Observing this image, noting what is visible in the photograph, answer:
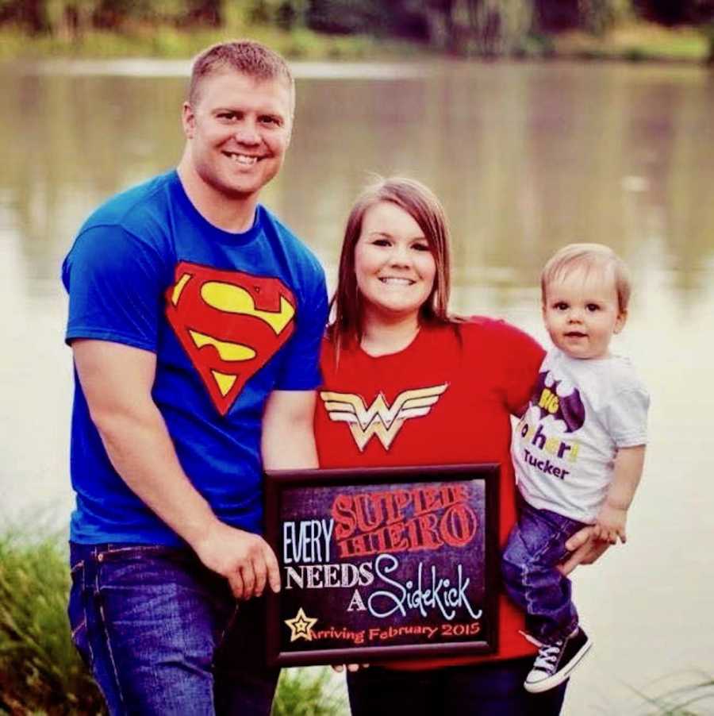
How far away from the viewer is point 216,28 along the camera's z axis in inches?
1807

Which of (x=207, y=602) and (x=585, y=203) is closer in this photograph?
(x=207, y=602)

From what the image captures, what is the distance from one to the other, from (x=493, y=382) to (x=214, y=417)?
563 millimetres

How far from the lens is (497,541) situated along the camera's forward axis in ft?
8.98

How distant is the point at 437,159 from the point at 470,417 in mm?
13331

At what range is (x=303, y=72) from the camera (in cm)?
3384

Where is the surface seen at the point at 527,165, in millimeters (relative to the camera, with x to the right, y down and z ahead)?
(1808, -2035, 15734)

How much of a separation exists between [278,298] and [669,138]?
16.2m

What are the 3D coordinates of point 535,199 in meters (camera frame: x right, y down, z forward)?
(1.59, -1.41, 13.27)

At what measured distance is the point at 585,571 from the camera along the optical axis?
16.4ft

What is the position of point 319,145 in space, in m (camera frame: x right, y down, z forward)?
(-0.42, -2.39, 16.77)

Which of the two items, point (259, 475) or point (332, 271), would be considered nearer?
point (259, 475)

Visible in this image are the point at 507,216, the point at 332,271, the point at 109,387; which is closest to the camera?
the point at 109,387

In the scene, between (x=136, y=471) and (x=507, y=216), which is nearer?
(x=136, y=471)

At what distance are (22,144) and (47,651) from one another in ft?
43.1

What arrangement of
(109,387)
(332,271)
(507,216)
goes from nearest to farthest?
1. (109,387)
2. (332,271)
3. (507,216)

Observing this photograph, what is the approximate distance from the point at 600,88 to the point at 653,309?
69.6 ft

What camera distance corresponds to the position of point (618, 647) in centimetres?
446

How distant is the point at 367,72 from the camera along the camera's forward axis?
116 feet

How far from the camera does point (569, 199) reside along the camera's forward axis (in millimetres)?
13234

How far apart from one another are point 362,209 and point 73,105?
63.9 feet

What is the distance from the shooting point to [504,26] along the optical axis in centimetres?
4425

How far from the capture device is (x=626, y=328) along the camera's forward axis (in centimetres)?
785
